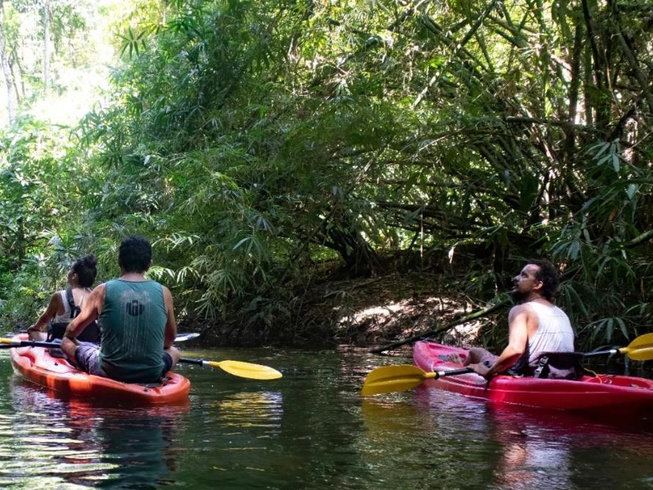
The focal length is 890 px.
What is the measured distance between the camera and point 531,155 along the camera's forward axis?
7.32 metres

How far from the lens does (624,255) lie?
578 cm

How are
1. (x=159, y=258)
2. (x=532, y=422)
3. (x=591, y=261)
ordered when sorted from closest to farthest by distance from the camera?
1. (x=532, y=422)
2. (x=591, y=261)
3. (x=159, y=258)

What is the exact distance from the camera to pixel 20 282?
1172 cm

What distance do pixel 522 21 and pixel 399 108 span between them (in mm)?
1352

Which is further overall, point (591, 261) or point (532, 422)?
point (591, 261)

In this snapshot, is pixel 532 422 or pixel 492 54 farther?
pixel 492 54

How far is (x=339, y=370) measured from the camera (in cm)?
675

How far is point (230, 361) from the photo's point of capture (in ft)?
18.3

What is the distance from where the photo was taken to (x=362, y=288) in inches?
395

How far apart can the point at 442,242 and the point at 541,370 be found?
3.86 meters

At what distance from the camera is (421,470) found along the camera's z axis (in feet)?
11.3

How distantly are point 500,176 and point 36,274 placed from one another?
6547 millimetres

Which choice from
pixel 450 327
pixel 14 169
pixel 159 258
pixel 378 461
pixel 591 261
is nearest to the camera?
pixel 378 461

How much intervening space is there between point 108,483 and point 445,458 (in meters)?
1.36

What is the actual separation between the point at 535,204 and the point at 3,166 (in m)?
9.43

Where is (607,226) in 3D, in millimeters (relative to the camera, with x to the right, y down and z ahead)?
(1921, -129, 6049)

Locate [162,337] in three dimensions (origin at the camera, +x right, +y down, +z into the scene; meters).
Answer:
(-0.91, 0.51, 4.97)

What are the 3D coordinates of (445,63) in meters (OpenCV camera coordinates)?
(0.91, -1.39, 6.78)

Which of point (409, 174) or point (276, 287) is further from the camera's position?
point (276, 287)

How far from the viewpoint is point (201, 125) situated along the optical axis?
26.5 feet

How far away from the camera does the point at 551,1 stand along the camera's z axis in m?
7.42

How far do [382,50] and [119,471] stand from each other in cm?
455
